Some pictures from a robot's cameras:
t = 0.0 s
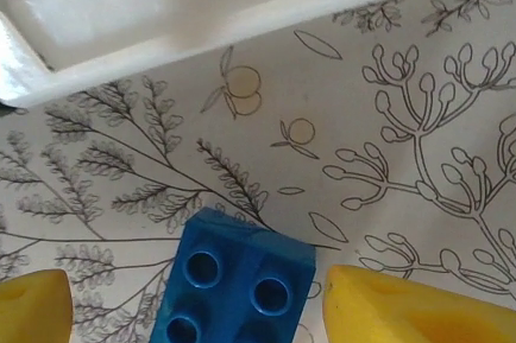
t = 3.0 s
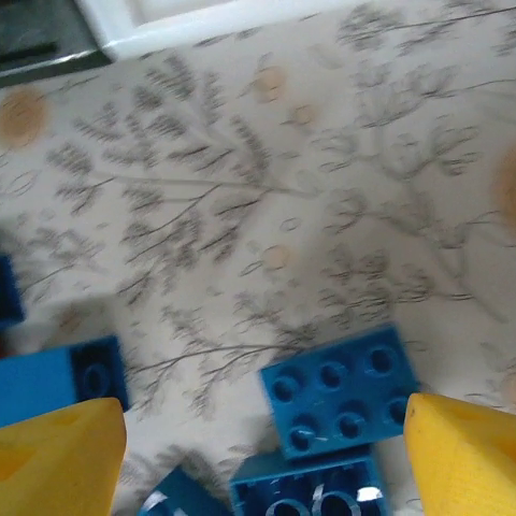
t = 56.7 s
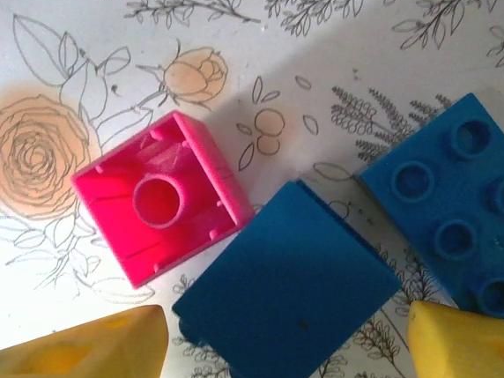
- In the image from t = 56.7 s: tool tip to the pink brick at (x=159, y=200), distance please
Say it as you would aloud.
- Two inches
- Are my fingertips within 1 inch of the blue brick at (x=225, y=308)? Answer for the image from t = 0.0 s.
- Yep
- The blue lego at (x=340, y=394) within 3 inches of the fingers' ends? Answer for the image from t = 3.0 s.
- Yep
